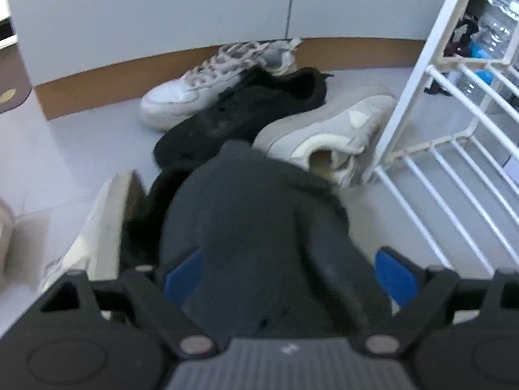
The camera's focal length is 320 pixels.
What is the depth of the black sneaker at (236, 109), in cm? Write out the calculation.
Actual size ≈ 8.4 cm
Endpoints: (226, 90), (254, 141)
Apparent size = √((254 − 226)² + (141 − 90)²) = 58 px
Depth = focal length × actual size / apparent size = 320 × 8.4 / 58 = 46.3 cm
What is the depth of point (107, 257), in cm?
26.0
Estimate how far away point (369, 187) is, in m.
0.48
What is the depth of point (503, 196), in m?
0.51
